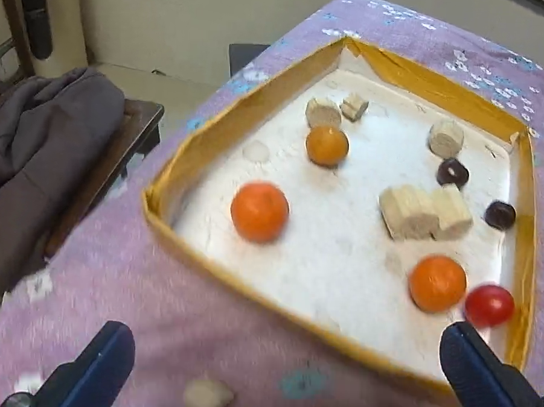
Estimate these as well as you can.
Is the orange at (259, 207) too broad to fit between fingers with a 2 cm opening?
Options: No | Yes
Yes
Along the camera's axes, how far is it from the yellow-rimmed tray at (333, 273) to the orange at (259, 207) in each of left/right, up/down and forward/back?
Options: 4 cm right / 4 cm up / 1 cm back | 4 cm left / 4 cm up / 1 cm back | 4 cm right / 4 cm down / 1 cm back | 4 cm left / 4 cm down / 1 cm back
4 cm left / 4 cm up / 1 cm back
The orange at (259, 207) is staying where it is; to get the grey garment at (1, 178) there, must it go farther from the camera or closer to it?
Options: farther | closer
closer
